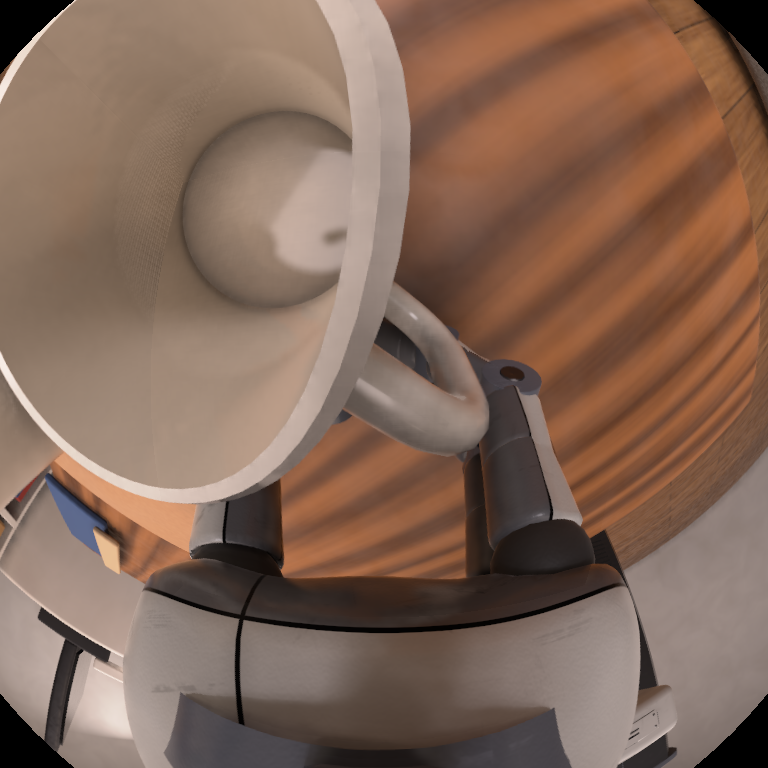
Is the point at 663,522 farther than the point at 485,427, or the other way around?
the point at 663,522

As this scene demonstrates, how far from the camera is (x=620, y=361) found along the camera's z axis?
0.130 meters

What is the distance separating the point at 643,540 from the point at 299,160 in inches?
110.03

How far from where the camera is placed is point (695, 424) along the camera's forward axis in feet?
0.532

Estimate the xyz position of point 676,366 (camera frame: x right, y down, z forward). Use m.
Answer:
(0.196, -0.012, 0.130)

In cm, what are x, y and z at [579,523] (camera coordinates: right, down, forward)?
(3.5, 2.5, 4.1)

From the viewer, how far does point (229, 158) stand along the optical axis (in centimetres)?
7.6

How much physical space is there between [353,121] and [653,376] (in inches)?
8.35

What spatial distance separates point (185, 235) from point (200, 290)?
0.086 feet

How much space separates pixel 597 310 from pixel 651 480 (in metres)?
0.230

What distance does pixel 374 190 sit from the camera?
0.017 m

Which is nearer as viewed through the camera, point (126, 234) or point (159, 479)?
point (159, 479)

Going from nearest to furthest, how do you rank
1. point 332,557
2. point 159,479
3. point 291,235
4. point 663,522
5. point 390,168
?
point 390,168
point 159,479
point 291,235
point 332,557
point 663,522

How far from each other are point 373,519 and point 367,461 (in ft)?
0.218

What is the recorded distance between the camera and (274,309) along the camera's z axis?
0.356 feet

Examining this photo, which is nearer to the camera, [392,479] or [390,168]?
[390,168]

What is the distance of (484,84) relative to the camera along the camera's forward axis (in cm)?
6.5

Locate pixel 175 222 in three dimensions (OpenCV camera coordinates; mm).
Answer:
(-81, -63, 84)

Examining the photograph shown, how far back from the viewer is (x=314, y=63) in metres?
0.028

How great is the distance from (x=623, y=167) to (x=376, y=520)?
0.261 meters

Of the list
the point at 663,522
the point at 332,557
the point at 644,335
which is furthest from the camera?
the point at 663,522

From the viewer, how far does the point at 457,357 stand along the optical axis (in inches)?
2.86

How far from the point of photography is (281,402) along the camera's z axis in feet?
0.134
